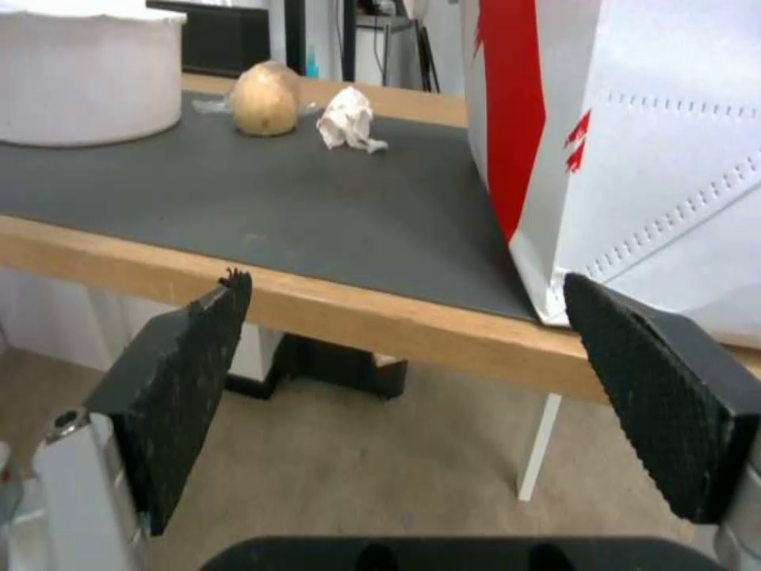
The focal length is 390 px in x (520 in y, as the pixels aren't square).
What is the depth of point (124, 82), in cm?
39.5
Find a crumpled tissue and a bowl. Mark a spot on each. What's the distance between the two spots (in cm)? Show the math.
Crumpled tissue: at (346, 120), depth: about 45.8 cm
Bowl: at (88, 74), depth: about 37.1 cm
Gap in the image plane: about 24.3 cm
Depth gap = 45.8 - 37.1 = 8.7 cm
Straight-line distance = sqrt(gap in the image plane^2 + depth gap^2) = sqrt(24.3^2 + 8.7^2) = 25.8 cm
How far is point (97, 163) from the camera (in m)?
0.370
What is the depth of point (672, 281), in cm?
21.1
